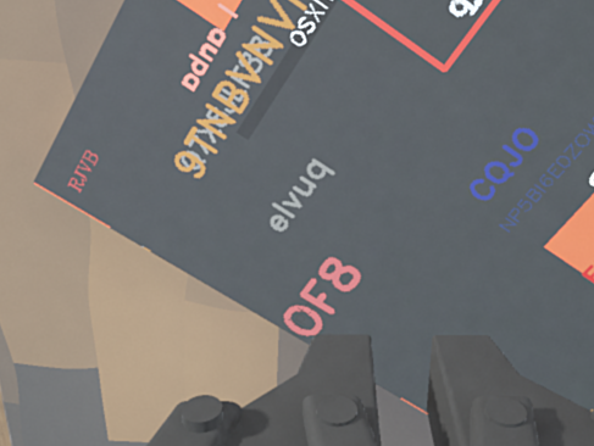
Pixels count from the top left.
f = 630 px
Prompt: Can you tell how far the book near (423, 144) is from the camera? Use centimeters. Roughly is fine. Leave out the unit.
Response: 18

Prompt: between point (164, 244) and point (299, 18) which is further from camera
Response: point (164, 244)

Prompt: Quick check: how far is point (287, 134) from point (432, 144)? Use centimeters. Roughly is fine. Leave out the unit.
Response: 4

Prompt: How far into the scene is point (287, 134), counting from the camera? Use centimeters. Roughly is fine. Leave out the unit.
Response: 18

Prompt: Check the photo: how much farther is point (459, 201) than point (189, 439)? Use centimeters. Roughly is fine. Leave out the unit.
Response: 11

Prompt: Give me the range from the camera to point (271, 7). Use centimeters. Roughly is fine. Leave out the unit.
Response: 17

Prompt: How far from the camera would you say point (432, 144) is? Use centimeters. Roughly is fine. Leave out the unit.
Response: 18

